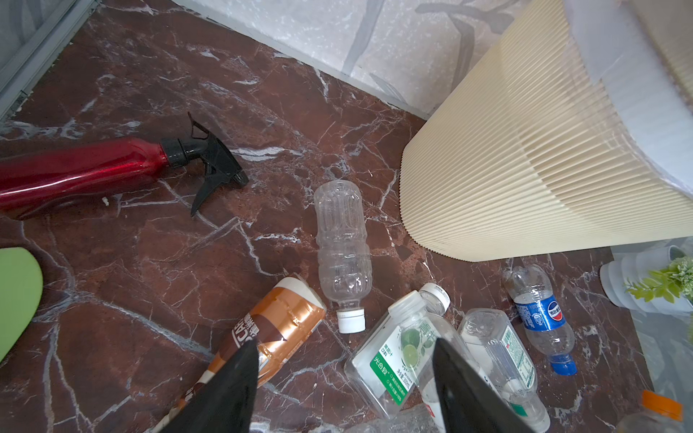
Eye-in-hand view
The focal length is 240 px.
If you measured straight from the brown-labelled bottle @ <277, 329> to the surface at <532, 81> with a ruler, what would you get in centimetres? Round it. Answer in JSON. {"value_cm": 30}
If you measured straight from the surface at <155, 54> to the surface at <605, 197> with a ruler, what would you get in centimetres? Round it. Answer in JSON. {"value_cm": 50}
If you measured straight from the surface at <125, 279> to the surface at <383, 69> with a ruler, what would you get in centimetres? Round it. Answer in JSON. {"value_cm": 48}
